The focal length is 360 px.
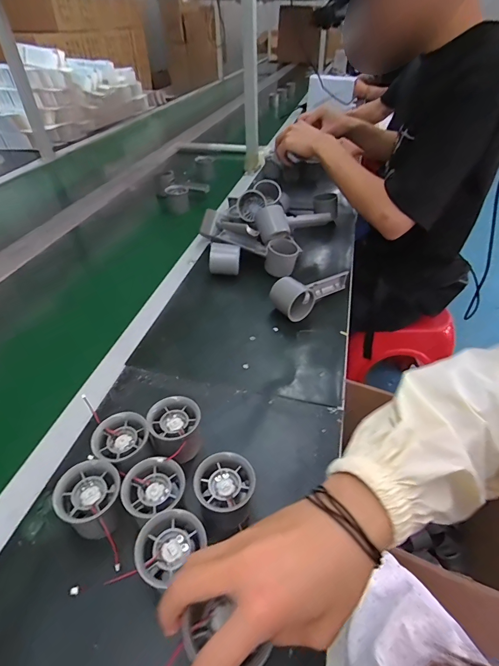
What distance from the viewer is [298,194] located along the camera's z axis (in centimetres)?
112.2

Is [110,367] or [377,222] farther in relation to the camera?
[377,222]

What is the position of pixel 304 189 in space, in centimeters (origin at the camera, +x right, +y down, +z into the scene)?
(16.6, -43.0, 109.6)

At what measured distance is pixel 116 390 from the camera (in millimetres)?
480

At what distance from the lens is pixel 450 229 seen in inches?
33.50

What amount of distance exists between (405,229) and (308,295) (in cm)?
24.7

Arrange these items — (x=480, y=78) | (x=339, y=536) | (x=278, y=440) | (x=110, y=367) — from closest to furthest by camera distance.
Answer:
1. (x=339, y=536)
2. (x=278, y=440)
3. (x=110, y=367)
4. (x=480, y=78)

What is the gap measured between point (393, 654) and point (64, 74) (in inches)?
70.25

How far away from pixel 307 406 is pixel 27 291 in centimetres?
59.6

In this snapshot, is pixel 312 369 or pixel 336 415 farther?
pixel 312 369

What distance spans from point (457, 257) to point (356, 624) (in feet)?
2.680

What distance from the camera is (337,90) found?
1566mm

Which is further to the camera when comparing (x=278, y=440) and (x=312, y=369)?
(x=312, y=369)

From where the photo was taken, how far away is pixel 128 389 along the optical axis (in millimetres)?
482

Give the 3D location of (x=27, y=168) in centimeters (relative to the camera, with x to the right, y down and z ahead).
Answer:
(-71.6, -52.9, 117.2)

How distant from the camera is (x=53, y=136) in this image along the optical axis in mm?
1305

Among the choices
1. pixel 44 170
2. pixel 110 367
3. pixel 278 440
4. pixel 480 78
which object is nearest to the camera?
pixel 278 440

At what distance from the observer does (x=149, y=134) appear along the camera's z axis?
1873mm

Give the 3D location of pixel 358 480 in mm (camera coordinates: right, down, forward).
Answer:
(71, 97, 239)

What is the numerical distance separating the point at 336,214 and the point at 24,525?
0.804 metres

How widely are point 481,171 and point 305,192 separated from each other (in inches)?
19.46

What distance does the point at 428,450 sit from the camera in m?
0.245

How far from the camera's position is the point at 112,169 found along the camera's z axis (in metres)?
1.535
